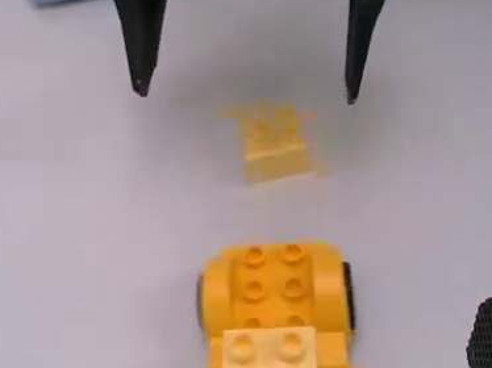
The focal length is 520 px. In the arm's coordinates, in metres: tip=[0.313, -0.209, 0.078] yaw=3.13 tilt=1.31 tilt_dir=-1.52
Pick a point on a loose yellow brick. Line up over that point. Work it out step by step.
Loose yellow brick: at (275, 154)
Spot straight below the gripper: below the picture
Gap right in the picture ≈ 0.003 m
Gap up in the picture ≈ 0.146 m
Picture right, in the arm's axes = (cos(yaw), sin(yaw)) = (cos(3.13), sin(3.13)) = (-1.000, 0.012)
Picture up, in the arm's axes = (-sin(yaw), cos(yaw)) = (-0.012, -1.000)
Move = gap right × picture right + gap up × picture up = 0.003 × (-1.000, 0.012) + 0.146 × (-0.012, -1.000) = (-0.005, -0.146) m
Goal = tip + move = (0.313, -0.209) + (-0.005, -0.146) = (0.308, -0.355) m
Distance to move = √((-0.005)² + (-0.146)²) = 0.146 m
Lined up before moving (within 0.02 m)? 0.146 ≥ 0.02, so no
